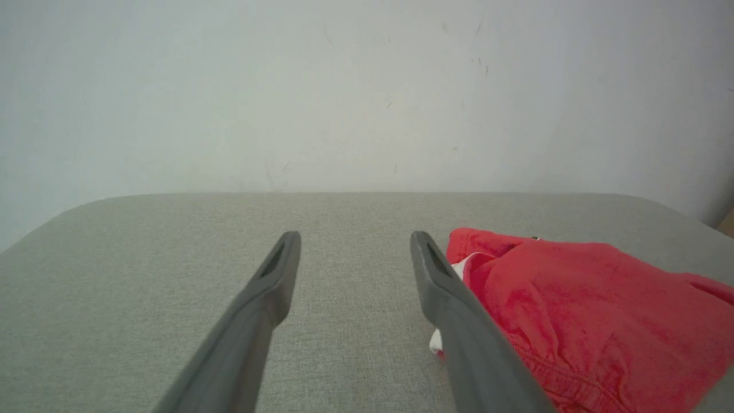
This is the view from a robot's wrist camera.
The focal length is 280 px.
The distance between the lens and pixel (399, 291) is 25.5 centimeters.
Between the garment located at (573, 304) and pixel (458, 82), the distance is 45.4 centimeters.
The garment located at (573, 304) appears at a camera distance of 20.6 centimeters.
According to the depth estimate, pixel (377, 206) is 41.4 centimeters from the camera.
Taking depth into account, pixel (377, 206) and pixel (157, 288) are 26.9 centimeters apart.
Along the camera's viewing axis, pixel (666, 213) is 49.2 centimeters out.
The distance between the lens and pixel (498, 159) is 64.0 centimeters.
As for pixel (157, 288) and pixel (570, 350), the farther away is pixel (157, 288).
